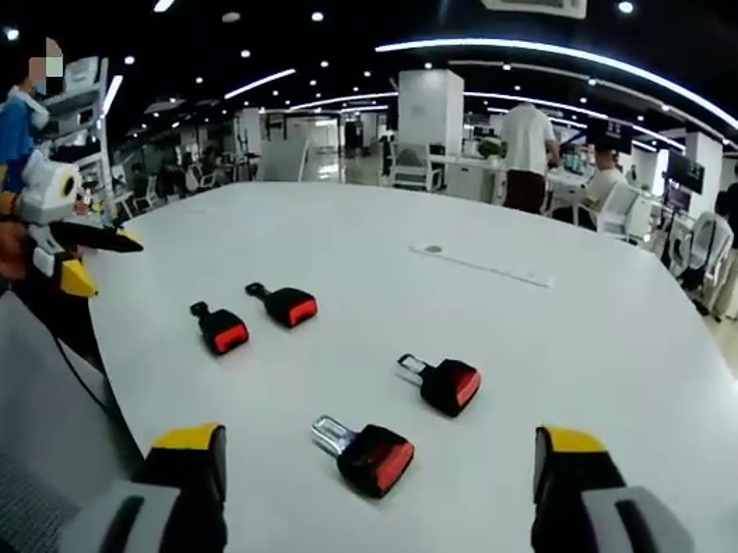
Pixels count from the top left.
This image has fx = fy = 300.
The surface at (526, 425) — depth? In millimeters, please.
~231 mm.

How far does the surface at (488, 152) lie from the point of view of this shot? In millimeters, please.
~3116 mm.

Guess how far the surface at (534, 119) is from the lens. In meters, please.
~2.109 m.

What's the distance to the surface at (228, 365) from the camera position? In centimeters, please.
~31.2 cm.

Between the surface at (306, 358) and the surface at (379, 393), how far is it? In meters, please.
~0.098 m.

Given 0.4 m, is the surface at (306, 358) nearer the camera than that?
Yep.

